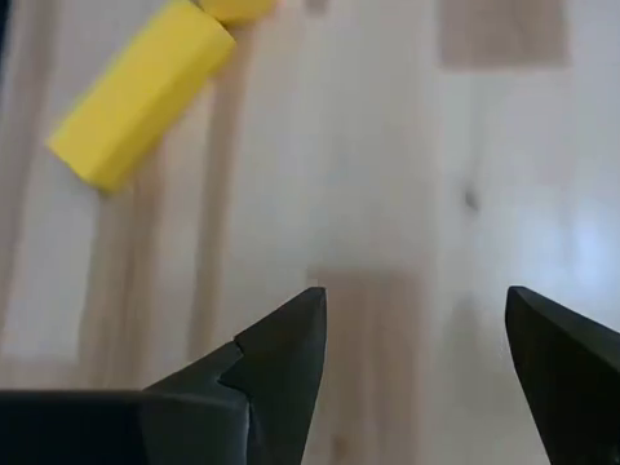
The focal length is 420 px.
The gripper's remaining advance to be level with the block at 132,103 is 61 millimeters.
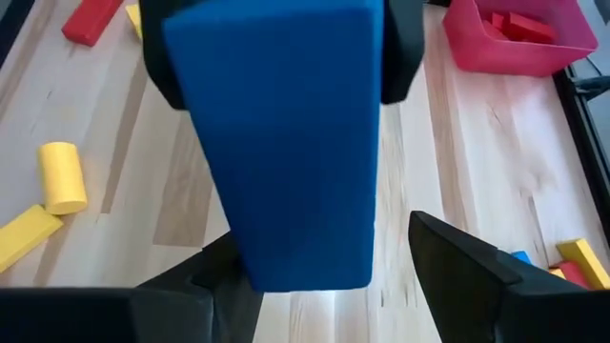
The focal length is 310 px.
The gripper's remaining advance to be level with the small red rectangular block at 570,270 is 195 millimeters.
